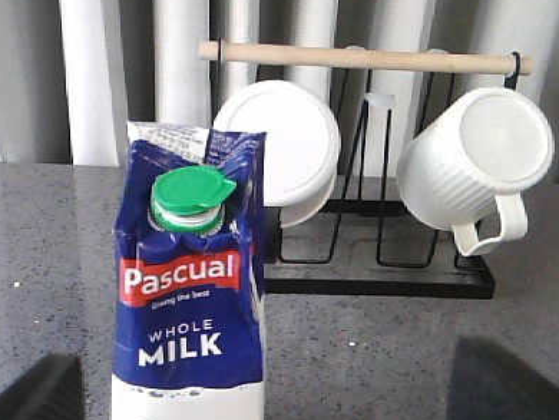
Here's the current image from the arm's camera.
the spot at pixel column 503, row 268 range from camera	23 inches
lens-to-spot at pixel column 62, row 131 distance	28 inches
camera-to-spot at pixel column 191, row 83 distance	26 inches
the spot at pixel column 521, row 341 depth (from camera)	20 inches
